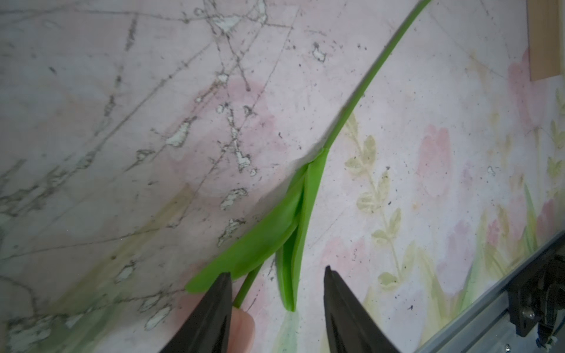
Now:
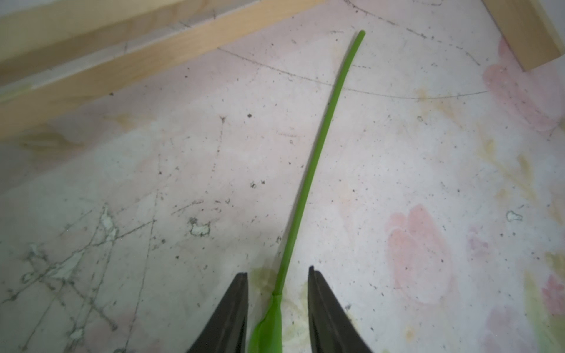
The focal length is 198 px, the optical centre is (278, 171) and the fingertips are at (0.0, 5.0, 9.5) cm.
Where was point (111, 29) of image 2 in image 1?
out of view
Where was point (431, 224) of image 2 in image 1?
[448, 146]
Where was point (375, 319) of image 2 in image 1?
[399, 185]
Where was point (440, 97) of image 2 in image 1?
[481, 64]
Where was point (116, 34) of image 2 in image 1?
out of view
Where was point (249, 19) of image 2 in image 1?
out of view
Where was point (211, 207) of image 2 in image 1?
[329, 43]
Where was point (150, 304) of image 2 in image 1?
[274, 86]
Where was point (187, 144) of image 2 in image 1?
out of view
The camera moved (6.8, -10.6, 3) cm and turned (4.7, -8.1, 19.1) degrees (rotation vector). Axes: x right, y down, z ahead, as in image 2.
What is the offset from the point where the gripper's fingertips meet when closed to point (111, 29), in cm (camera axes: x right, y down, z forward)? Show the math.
In image 1: out of view, so can't triangulate
Depth ≈ 7.7 cm
Right of the camera ≈ -6.5 cm
Down from the camera ≈ -5.2 cm
From the fingertips = (right, down, depth) - fingertips = (-6.5, -5.2, 7.7) - (0.0, 5.0, 9.5) = (-6.5, -10.2, -1.8) cm
Between the fingers? no
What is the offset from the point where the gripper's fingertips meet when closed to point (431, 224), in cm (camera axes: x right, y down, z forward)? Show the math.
In image 1: (448, 146)
Lens distortion: small
Corrected for the turn = (448, 146) rotated by (-4.7, 8.1, -19.1) degrees = (481, 94)
Parallax in y = 94 - 224 = -130 px
Pixels from centre = 94 - 171 = -77 px
Depth = (focal length * move down - pixels from centre * move ahead) / parallax = (198 * (-10.6) - (-77) * 3) / (-130) = (-2098.8 - (-231)) / (-130) = -1867.8 / (-130) = 14.4 cm
Right of the camera ≈ 11.2 cm
Down from the camera ≈ 3.6 cm
From the fingertips = (right, down, depth) - fingertips = (11.2, 3.6, 14.4) - (0.0, 5.0, 9.5) = (11.2, -1.4, 4.9) cm
Between the fingers? no
